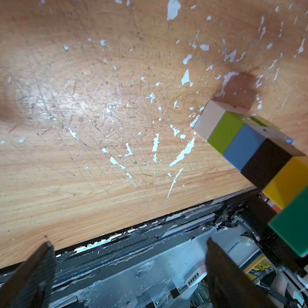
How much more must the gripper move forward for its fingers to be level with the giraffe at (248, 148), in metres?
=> 0.077 m
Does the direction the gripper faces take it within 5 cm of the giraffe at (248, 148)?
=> No
